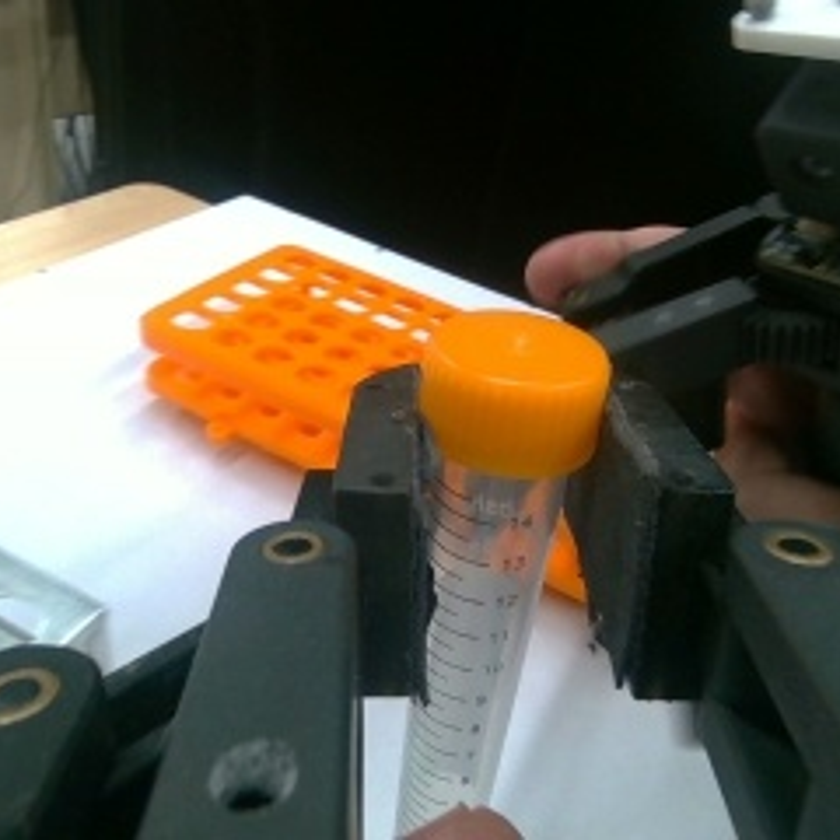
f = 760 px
Compute the depth of the orange cap located at (516, 372) in camera coordinates. Use cm. Round it. Number only. Answer: 9
Can the hand, opened 4 centimetres, get around the orange cap located at (516, 372)? Return a boolean. Answer: True
